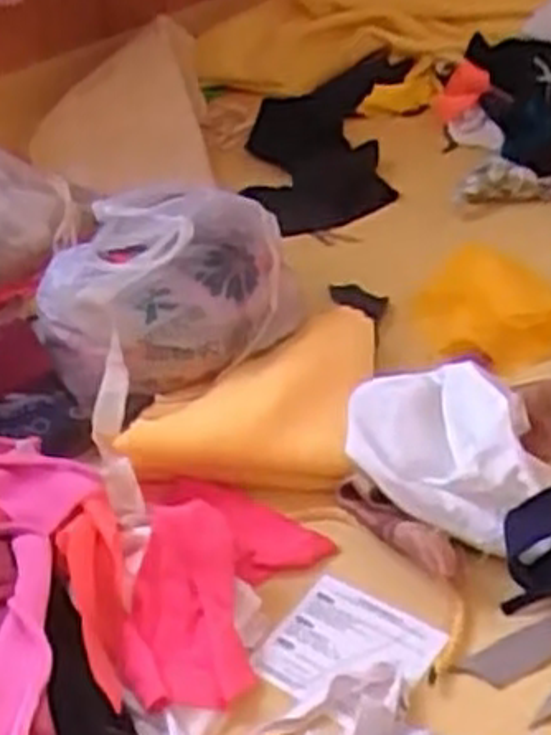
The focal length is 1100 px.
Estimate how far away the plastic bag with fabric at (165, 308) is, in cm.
94.6
